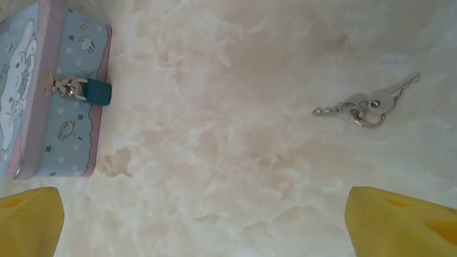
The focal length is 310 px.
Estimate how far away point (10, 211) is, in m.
0.07
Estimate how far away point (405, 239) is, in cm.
6.8
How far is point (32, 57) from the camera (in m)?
0.29
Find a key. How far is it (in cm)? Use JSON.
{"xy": [381, 100], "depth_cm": 17.5}
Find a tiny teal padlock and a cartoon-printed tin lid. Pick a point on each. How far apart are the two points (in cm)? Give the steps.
Tiny teal padlock: pixel (97, 92), depth ≈ 31.6 cm
Cartoon-printed tin lid: pixel (10, 121), depth ≈ 28.8 cm
Difference across the image ≈ 7.6 cm
Depth difference = 31.6 - 28.8 = 2.8 cm
Distance = √(difference across the image² + depth difference²) = √(7.6² + 2.8²) = 8.1 cm
